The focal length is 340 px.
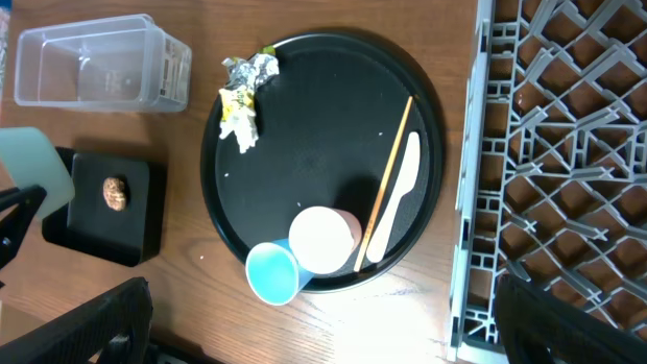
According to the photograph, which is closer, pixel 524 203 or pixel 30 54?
pixel 524 203

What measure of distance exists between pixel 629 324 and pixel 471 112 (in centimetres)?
27.6

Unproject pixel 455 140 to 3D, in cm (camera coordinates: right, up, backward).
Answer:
(16.4, 5.2, -41.9)

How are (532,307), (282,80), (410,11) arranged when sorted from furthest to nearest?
1. (282,80)
2. (410,11)
3. (532,307)

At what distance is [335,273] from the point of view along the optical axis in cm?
47.1

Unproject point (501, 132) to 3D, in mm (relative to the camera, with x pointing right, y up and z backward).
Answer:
(208, 57, -394)

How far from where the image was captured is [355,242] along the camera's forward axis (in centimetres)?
40.9

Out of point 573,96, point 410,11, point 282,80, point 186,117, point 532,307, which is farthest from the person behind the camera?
point 186,117

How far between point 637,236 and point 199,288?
58.0 cm

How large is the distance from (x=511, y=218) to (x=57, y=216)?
0.794 meters

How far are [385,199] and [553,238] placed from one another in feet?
0.631

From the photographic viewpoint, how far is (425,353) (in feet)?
1.417

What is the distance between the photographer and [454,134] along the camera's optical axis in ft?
1.379

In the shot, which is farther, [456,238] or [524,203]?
[456,238]

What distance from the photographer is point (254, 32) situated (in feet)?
1.727

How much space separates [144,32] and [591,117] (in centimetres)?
61.5

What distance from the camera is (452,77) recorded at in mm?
422

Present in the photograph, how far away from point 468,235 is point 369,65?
25.3 centimetres

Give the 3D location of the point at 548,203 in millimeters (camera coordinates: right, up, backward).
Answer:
(253, -25, -378)

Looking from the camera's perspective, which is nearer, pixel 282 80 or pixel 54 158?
pixel 54 158

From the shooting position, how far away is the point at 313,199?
0.484 meters

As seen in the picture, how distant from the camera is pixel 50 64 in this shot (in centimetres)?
62.5

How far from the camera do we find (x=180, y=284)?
1.890 ft
